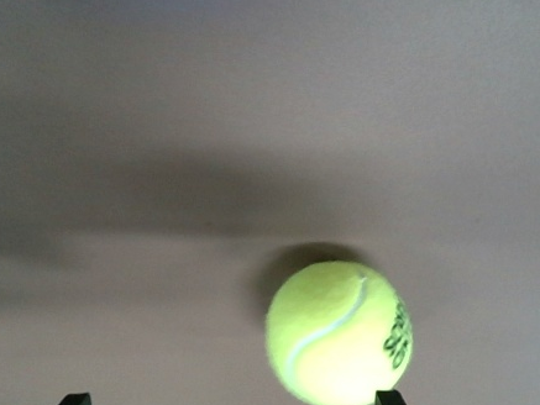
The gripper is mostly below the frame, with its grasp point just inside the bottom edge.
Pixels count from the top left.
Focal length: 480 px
Input: Would the hand remain short of the ball @ (336, 335) following a 15 mm forward move along its axis?
Options: No | Yes
Output: Yes
Input: how far left-right is the ball @ (336, 335) relative to the hand
Options: right: 40 mm | left: 40 mm
Output: right: 40 mm
